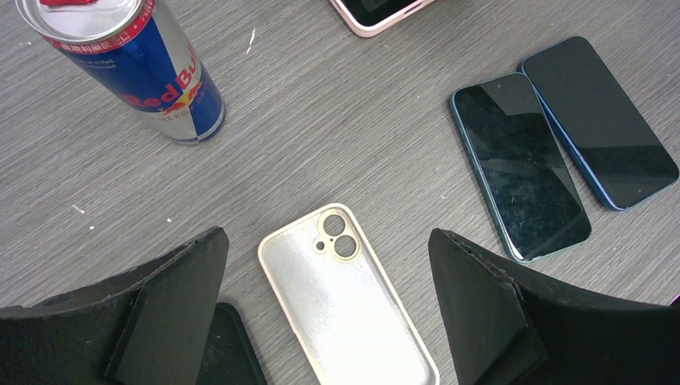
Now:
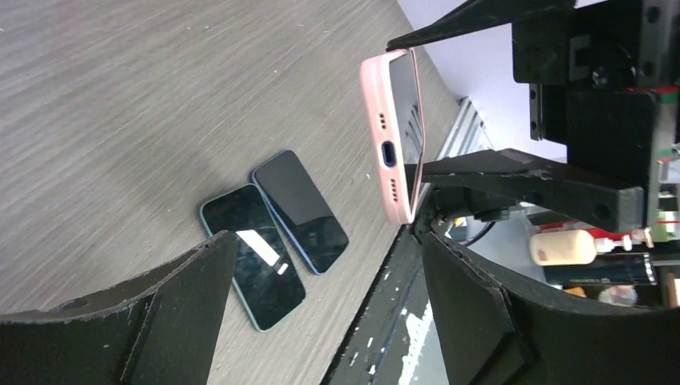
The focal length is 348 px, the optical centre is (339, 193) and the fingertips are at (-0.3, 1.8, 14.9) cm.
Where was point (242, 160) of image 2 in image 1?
[509, 49]
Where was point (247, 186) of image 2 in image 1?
[513, 75]
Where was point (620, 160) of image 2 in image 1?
out of view
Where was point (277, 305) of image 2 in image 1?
[542, 232]
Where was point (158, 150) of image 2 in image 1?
[413, 34]
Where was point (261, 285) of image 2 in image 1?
[522, 201]
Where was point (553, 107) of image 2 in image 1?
out of view
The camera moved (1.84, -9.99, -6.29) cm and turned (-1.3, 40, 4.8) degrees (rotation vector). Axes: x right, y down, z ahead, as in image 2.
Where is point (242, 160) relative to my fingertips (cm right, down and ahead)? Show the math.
Match in image 1: (509, 49)
Lens distortion: small
Without the rotation = (509, 49) rotated by (1.3, -40, -4.8) degrees = (241, 46)
Shift in y = 46 − 160 = -114 px
Pixels from centre = 46 − 193 = -147 px
Depth = (focal length × move down − pixels from centre × move ahead) ÷ shift = (348 × (-9.99) − (-147) × (-6.29)) ÷ (-114) = (-3476.52 − 924.63) ÷ (-114) = -4401.15 ÷ (-114) = 38.6 cm
Right of the camera = (x − centre x) × depth ÷ focal length = (242 − 339) × 38.6 ÷ 348 = -10.8 cm
Down from the camera = (y − centre y) × depth ÷ focal length = (160 − 193) × 38.6 ÷ 348 = -3.7 cm
Offset = (right, down, depth) − fingertips = (-10.8, -3.7, 38.6) − (-0.3, 1.8, 14.9) = (-10.5, -5.5, 23.7) cm
Is that point where the fingertips would close? no
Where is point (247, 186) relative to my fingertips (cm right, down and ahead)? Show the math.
Match in image 1: (513, 75)
Lens distortion: small
Without the rotation = (513, 75) rotated by (1.3, -40, -4.8) degrees = (246, 72)
Shift in y = 72 − 186 = -114 px
Pixels from centre = 72 − 193 = -121 px
Depth = (focal length × move down − pixels from centre × move ahead) ÷ shift = (348 × (-9.99) − (-121) × (-6.29)) ÷ (-114) = (-3476.52 − 761.09) ÷ (-114) = -4237.61 ÷ (-114) = 37.2 cm
Right of the camera = (x − centre x) × depth ÷ focal length = (247 − 339) × 37.2 ÷ 348 = -9.8 cm
Down from the camera = (y − centre y) × depth ÷ focal length = (186 − 193) × 37.2 ÷ 348 = -0.7 cm
Offset = (right, down, depth) − fingertips = (-9.8, -0.7, 37.2) − (-0.3, 1.8, 14.9) = (-9.5, -2.5, 22.3) cm
Is that point where the fingertips would close? no
